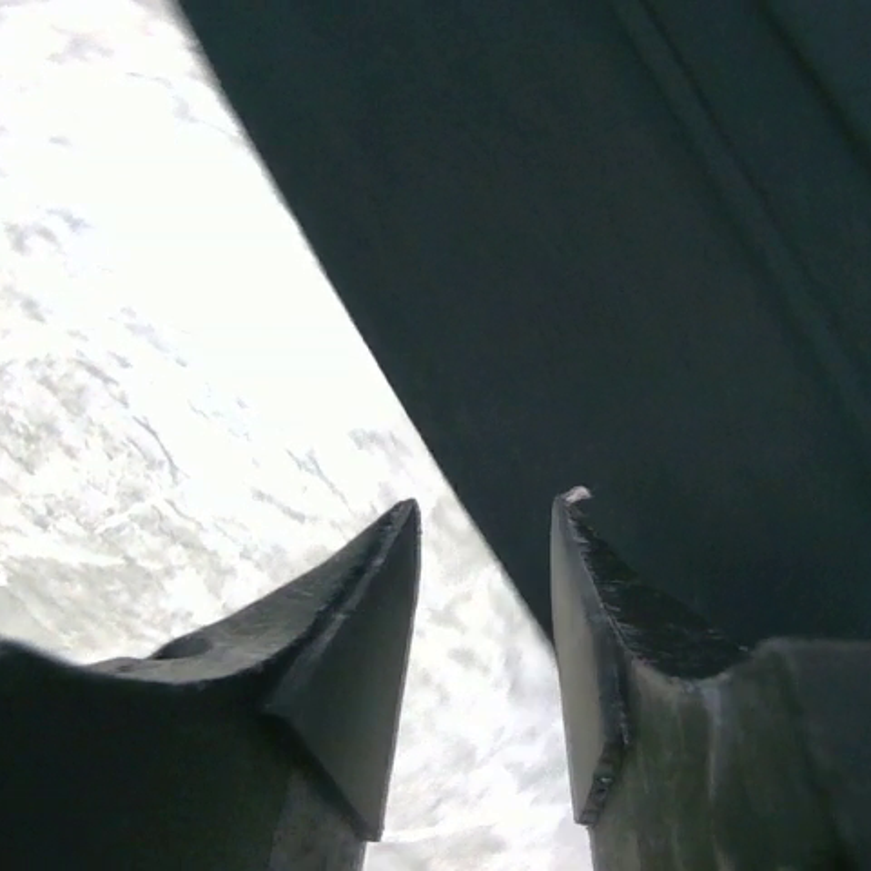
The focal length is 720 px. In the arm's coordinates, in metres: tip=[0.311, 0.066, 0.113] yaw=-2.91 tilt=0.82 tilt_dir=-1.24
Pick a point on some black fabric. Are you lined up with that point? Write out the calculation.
Black fabric: pixel (717, 264)
Spot straight below the gripper: (525, 467)
Error right in the image ≈ 0.062 m
Error up in the image ≈ 0.069 m
Image right, in the arm's axes = (cos(yaw), sin(yaw)) = (cos(-2.91), sin(-2.91)) = (-0.973, -0.230)
Image up, in the arm's axes = (-sin(yaw), cos(yaw)) = (0.230, -0.973)
Move = error right × image right + error up × image up = 0.062 × (-0.973, -0.230) + 0.069 × (0.230, -0.973) = (-0.044, -0.081) m
New position = tip + move = (0.311, 0.066) + (-0.044, -0.081) = (0.267, -0.015) m
Distance to move = √((-0.044)² + (-0.081)²) = 0.092 m
Lined up (within 0.02 m)? 0.092 ≥ 0.02, so no
